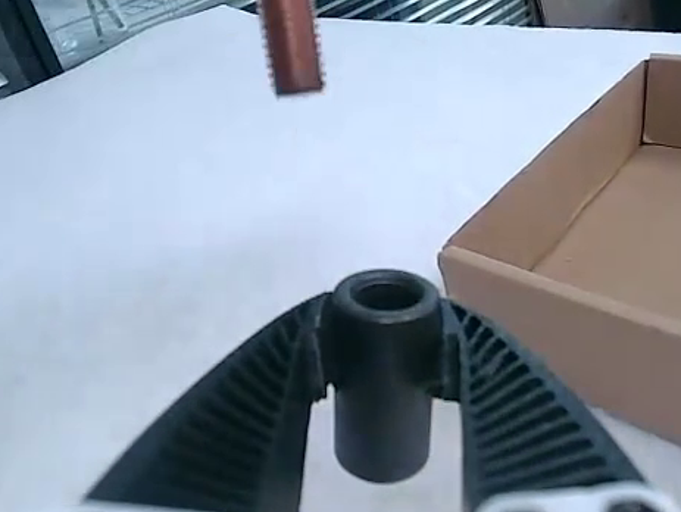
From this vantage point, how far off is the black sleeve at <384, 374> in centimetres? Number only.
11.8

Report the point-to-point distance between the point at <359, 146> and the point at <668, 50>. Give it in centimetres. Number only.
19.5

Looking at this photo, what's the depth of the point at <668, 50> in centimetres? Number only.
37.6

